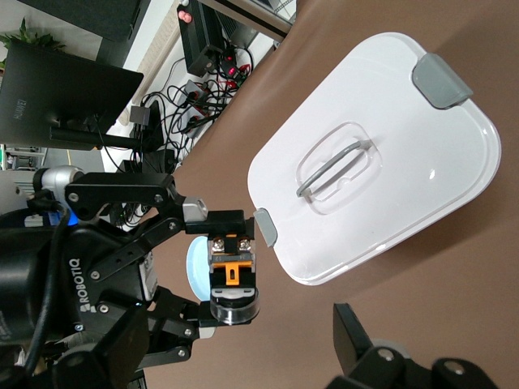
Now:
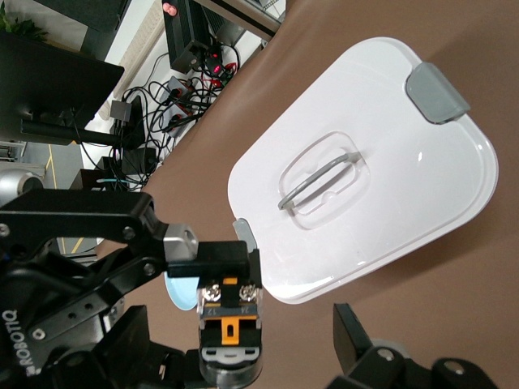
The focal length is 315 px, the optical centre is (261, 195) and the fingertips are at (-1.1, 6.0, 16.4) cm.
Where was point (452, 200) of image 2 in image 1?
[457, 179]
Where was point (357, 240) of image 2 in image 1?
[369, 222]
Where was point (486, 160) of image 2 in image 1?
[489, 140]
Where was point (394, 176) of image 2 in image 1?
[404, 160]
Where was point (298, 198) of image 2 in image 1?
[314, 186]
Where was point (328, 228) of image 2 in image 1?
[343, 212]
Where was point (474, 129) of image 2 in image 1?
[477, 112]
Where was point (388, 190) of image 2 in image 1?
[398, 174]
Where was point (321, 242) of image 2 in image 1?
[336, 226]
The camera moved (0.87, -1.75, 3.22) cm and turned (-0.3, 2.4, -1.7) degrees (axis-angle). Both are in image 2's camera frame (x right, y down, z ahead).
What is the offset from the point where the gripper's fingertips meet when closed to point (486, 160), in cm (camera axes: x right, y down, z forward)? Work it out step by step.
In image 1: (489, 140)
Lens distortion: small
Without the rotation = (489, 140) rotated by (0.3, -2.4, 1.7) degrees = (471, 146)
Parallax in x = 471 − 486 = -15 px
Pixels from centre = 471 − 261 = 210 px
Depth = (focal length × move right − pixels from centre × move ahead) / parallax = (315 × 0.87 − 210 × 3.22) / (-15) = (274.05 − 676.2) / (-15) = -402.15 / (-15) = 26.8 cm
Right of the camera ≈ 19.4 cm
Down from the camera ≈ -3.0 cm
Offset = (right, down, depth) − fingertips = (19.4, -3.0, 26.8) − (-1.1, 6.0, 16.4) = (20.5, -9.0, 10.4) cm
Between the fingers? no
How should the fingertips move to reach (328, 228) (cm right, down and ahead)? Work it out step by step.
In image 1: (343, 212)
Lens distortion: small
Without the rotation = (343, 212) rotated by (0.3, -2.4, 1.7) degrees = (329, 212)
Parallax in y = 212 − 228 = -16 px
Pixels from centre = 212 − 195 = 17 px
Depth = (focal length × move down − pixels from centre × move ahead) / parallax = (315 × (-1.75) − 17 × 3.22) / (-16) = (-551.25 − 54.74) / (-16) = -605.99 / (-16) = 37.9 cm
Right of the camera = (x − centre x) × depth / focal length = (328 − 261) × 37.9 / 315 = 8.1 cm
Down from the camera = (y − centre y) × depth / focal length = (228 − 195) × 37.9 / 315 = 4.0 cm
Offset = (right, down, depth) − fingertips = (8.1, 4.0, 37.9) − (-1.1, 6.0, 16.4) = (9.2, -2.0, 21.5) cm
Between the fingers? no
